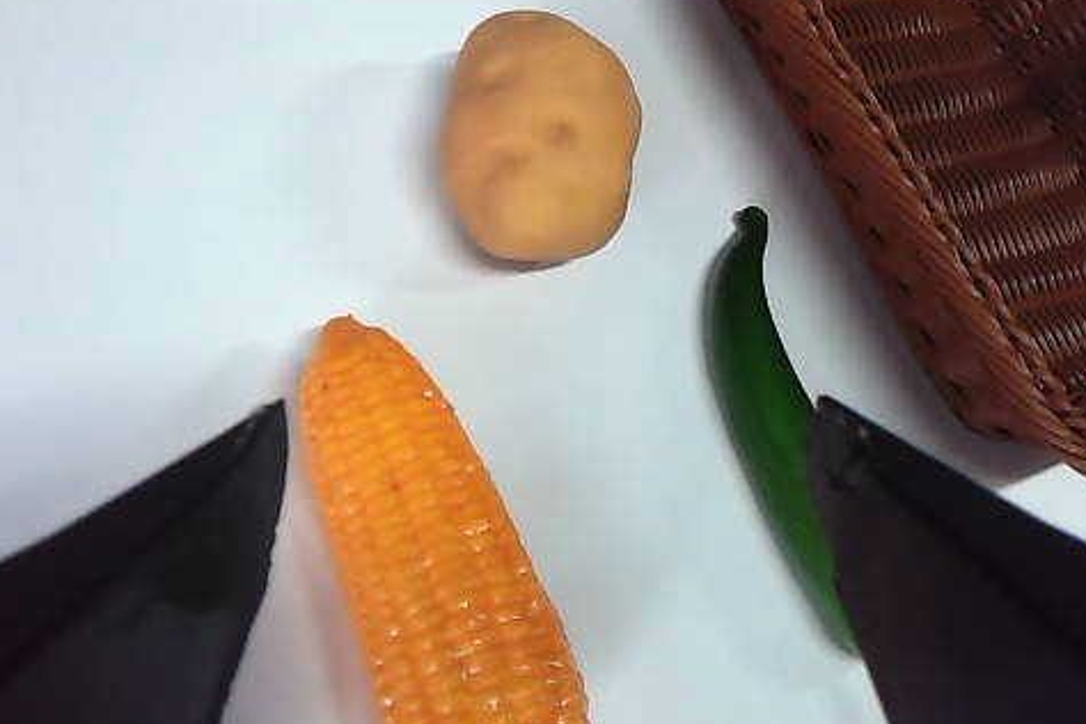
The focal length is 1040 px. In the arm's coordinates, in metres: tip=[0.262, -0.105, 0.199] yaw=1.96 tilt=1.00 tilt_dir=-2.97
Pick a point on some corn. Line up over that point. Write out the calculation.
Corn: pixel (443, 555)
Going straight down, the gripper lands at: (361, 665)
Offset right in the picture ≈ 0.014 m
Offset up in the picture ≈ 0.020 m
Picture right, in the arm's axes = (cos(yaw), sin(yaw)) = (cos(1.96), sin(1.96)) = (-0.379, 0.925)
Picture up, in the arm's axes = (-sin(yaw), cos(yaw)) = (-0.925, -0.379)
Move = offset right × picture right + offset up × picture up = 0.014 × (-0.379, 0.925) + 0.020 × (-0.925, -0.379) = (-0.024, 0.005) m
New position = tip + move = (0.262, -0.105) + (-0.024, 0.005) = (0.238, -0.100) m
Distance to move = √((-0.024)² + 0.005²) = 0.025 m
Lined up to begin with (within 0.02 m)? 0.025 ≥ 0.02, so no
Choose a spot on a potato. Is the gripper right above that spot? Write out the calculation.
Potato: pixel (537, 134)
Going straight down, the gripper lands at: (361, 665)
Offset right in the picture ≈ 0.032 m
Offset up in the picture ≈ 0.144 m
Picture right, in the arm's axes = (cos(yaw), sin(yaw)) = (cos(1.96), sin(1.96)) = (-0.379, 0.925)
Picture up, in the arm's axes = (-sin(yaw), cos(yaw)) = (-0.925, -0.379)
Move = offset right × picture right + offset up × picture up = 0.032 × (-0.379, 0.925) + 0.144 × (-0.925, -0.379) = (-0.145, -0.025) m
New position = tip + move = (0.262, -0.105) + (-0.145, -0.025) = (0.117, -0.130) m
Distance to move = √((-0.145)² + (-0.025)²) = 0.147 m
Lined up (within 0.02 m)? 0.147 ≥ 0.02, so no
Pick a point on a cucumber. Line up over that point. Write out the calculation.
Cucumber: pixel (773, 418)
Going straight down, the gripper lands at: (361, 665)
Offset right in the picture ≈ 0.125 m
Offset up in the picture ≈ 0.084 m
Picture right, in the arm's axes = (cos(yaw), sin(yaw)) = (cos(1.96), sin(1.96)) = (-0.379, 0.925)
Picture up, in the arm's axes = (-sin(yaw), cos(yaw)) = (-0.925, -0.379)
Move = offset right × picture right + offset up × picture up = 0.125 × (-0.379, 0.925) + 0.084 × (-0.925, -0.379) = (-0.125, 0.084) m
New position = tip + move = (0.262, -0.105) + (-0.125, 0.084) = (0.137, -0.021) m
Distance to move = √((-0.125)² + 0.084²) = 0.151 m
Lined up to begin with (within 0.02 m)? 0.151 ≥ 0.02, so no
